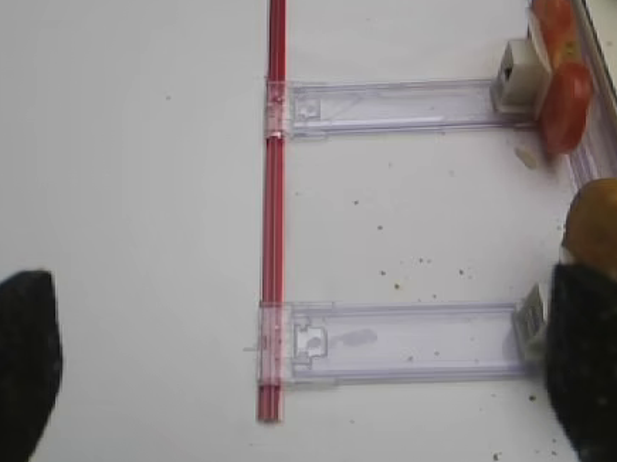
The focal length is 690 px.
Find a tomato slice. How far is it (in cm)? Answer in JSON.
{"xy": [563, 111], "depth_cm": 34.4}
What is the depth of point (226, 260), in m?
0.360
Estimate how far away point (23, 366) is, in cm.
10.6
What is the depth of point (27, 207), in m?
0.385
